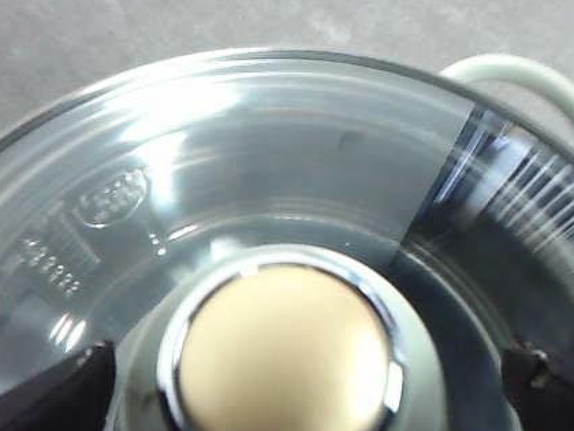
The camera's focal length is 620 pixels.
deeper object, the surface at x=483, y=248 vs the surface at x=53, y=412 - the surface at x=483, y=248
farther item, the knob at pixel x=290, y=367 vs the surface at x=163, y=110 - the surface at x=163, y=110
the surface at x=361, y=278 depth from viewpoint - 0.13 m
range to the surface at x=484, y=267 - 0.23 m
